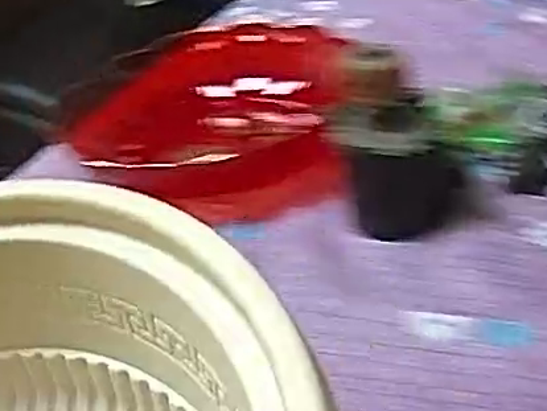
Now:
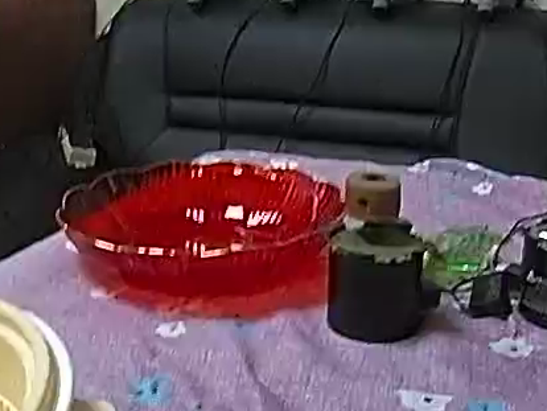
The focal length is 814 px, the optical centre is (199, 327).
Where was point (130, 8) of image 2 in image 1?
out of view
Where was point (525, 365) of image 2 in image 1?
out of view
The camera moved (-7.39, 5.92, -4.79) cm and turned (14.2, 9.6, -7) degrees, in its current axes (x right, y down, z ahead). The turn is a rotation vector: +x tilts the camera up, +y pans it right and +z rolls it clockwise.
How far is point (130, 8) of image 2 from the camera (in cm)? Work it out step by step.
Match in image 1: out of view, so can't triangulate
Depth by eye ≈ 175.5 cm
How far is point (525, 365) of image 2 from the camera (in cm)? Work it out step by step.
Match in image 1: out of view, so can't triangulate
Depth by eye ≈ 44.1 cm
